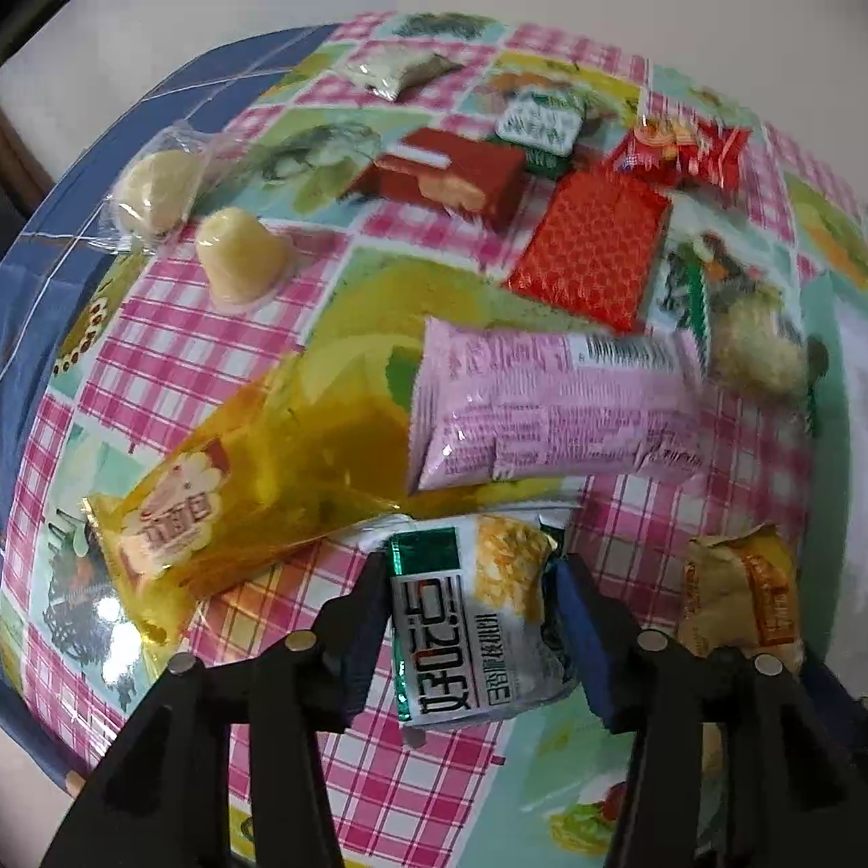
- Pulling the red patterned pack at (589, 257) to centre it in the picture: is the trailing edge its left or right side?
- Right.
- Suppose the planner flips the frame vertically. Which side, left or right, holds the red patterned pack at (589, 257)?
- Right.
